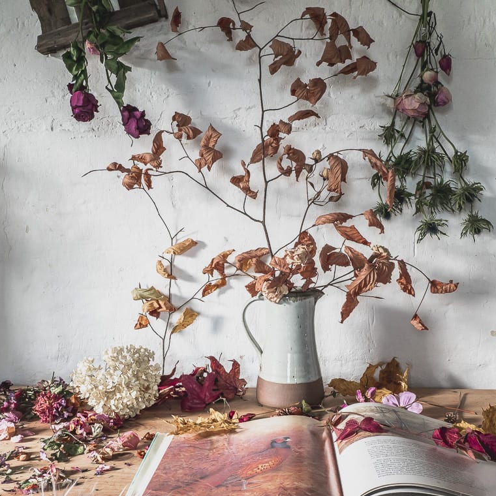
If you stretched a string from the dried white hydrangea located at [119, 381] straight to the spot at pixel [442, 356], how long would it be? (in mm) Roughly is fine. Approximately 528 millimetres
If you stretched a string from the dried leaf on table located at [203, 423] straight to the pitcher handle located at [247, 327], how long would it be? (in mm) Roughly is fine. Approximately 192 millimetres
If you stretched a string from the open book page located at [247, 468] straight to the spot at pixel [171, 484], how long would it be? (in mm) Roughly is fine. Approximately 88 millimetres
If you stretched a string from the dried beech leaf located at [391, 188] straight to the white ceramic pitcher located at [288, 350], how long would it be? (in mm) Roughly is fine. Approximately 276 millimetres
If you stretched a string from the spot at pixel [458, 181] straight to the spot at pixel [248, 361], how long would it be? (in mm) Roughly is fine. Approximately 437 millimetres
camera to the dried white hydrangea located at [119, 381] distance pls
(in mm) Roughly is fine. Approximately 1121 millimetres
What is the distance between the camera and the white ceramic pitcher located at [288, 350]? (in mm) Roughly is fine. Approximately 1159 millimetres
